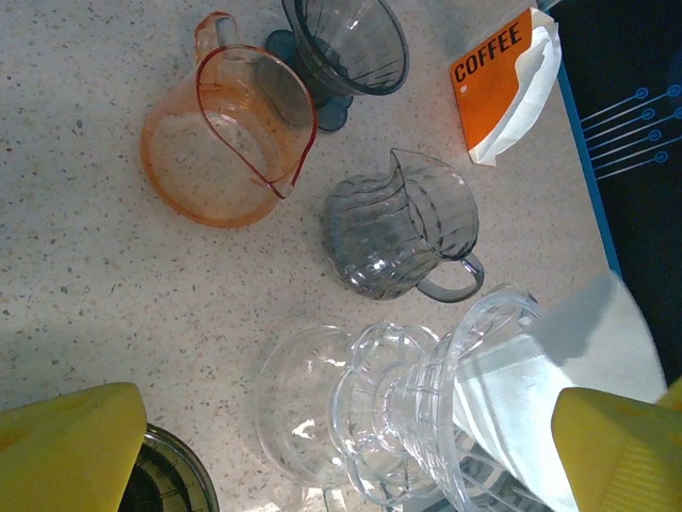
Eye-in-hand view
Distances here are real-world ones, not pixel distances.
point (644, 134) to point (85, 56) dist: 30.3 inches
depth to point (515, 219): 20.7 inches
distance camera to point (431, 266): 12.0 inches
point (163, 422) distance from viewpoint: 9.8 inches
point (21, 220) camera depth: 9.1 inches
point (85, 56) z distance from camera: 10.6 inches
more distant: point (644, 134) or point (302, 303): Point (644, 134)
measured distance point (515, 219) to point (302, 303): 13.2 inches
